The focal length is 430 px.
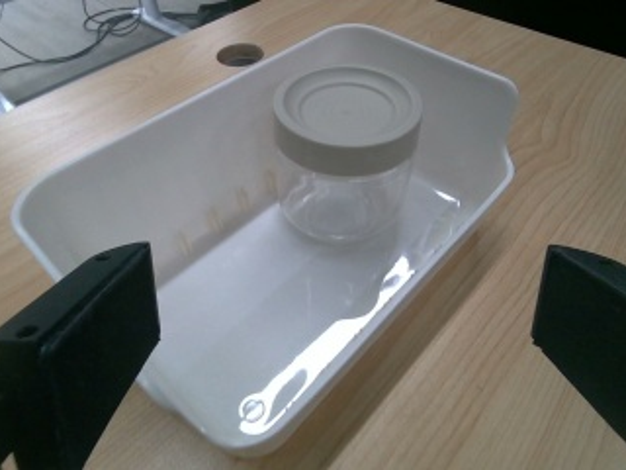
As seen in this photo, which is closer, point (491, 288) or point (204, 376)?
point (204, 376)

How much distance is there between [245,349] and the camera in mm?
230

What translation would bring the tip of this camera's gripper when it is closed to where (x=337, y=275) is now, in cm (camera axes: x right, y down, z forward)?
(0.6, 1.7, 14.6)

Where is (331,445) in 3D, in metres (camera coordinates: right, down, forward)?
(0.009, 0.099, 0.200)

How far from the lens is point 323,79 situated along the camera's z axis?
0.792 ft

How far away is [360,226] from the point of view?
0.829 feet

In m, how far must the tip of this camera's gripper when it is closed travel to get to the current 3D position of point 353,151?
0.100

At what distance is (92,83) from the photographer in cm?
41.0

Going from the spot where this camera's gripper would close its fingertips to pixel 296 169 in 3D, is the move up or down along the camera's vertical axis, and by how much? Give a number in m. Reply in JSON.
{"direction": "up", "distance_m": 0.042}

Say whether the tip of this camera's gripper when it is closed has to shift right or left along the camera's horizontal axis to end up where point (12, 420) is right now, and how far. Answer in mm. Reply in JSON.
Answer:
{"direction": "left", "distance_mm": 51}

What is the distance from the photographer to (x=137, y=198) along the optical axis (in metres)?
0.224

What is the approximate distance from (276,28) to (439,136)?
0.290 m

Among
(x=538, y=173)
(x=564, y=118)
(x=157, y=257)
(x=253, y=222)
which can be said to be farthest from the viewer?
(x=564, y=118)

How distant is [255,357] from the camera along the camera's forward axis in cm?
22.7

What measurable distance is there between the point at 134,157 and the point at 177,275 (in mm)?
79

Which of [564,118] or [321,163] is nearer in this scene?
[321,163]

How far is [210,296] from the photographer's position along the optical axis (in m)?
0.250

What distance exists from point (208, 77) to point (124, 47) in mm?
1690

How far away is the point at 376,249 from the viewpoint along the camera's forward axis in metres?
0.271

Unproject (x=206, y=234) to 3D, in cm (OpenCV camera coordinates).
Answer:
(-6.8, -0.1, 27.1)

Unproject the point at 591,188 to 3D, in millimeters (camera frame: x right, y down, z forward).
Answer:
(203, -33, 309)

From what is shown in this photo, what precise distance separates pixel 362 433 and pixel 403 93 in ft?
0.581

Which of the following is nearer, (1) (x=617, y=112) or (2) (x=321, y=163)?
(2) (x=321, y=163)

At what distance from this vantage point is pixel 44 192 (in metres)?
0.185

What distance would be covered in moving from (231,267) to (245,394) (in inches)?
3.12

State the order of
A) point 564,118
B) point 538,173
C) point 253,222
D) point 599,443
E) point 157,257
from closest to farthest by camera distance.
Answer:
1. point 599,443
2. point 157,257
3. point 253,222
4. point 538,173
5. point 564,118

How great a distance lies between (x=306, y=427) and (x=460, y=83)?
0.687 feet
